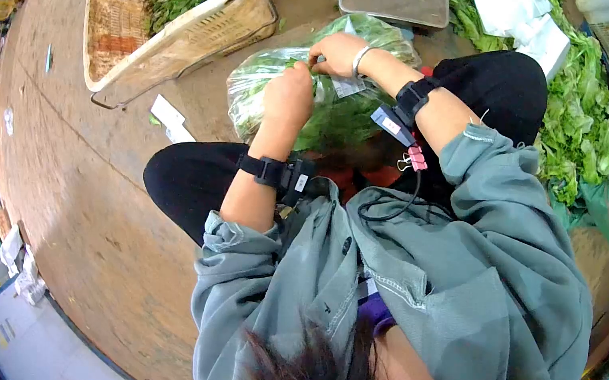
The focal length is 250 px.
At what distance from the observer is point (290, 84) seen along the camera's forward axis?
1.045 feet

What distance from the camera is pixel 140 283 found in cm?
109.8

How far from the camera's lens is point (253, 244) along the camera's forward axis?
0.982 ft

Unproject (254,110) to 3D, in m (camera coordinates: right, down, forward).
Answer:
(-0.094, -0.147, 0.434)

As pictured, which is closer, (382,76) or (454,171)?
(454,171)

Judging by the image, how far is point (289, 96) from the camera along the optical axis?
0.318 meters

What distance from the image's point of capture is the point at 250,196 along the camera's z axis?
0.313m

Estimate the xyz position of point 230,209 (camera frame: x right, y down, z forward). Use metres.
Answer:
(-0.098, 0.026, 0.315)

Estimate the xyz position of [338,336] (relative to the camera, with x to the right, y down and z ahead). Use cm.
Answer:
(2.5, 11.9, 17.3)

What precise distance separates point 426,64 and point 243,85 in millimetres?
494

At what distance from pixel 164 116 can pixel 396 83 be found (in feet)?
2.504

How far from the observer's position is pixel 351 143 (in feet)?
1.555

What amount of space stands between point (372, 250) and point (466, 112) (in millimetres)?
198

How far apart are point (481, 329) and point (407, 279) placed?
7.5 cm

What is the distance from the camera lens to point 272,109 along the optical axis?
32.4 centimetres

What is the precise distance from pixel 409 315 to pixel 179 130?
828mm

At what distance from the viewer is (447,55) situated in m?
0.560

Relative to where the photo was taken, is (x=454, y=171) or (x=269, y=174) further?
(x=269, y=174)

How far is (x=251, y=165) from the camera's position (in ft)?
1.053

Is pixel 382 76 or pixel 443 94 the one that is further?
pixel 382 76

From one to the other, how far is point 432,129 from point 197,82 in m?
0.710
